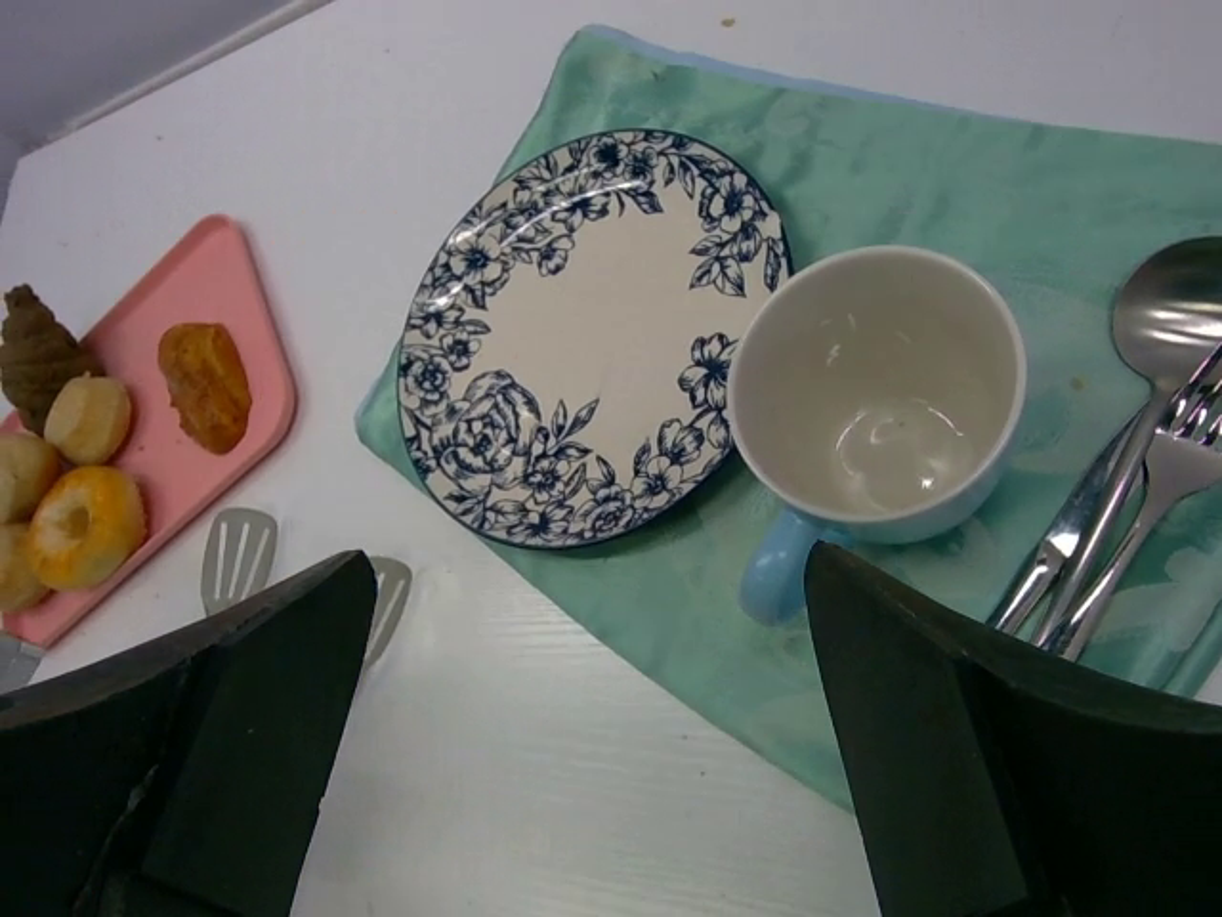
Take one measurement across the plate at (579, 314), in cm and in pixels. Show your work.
Actual size ≈ 21.1 cm
Opposite edges: (518, 543), (649, 131)
Apparent size = √((649 - 518)² + (543 - 131)²) = 432 px
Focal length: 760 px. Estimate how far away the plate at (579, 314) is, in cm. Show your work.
Distance from the camera = focal length × actual size / apparent size = 760 × 21.1 / 432 = 37.1 cm
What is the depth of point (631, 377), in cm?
35.7
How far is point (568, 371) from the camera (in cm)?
37.4
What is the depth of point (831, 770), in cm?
28.2
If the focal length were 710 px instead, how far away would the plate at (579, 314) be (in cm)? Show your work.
Distance from the camera = focal length × actual size / apparent size = 710 × 21.1 / 432 = 34.7 cm
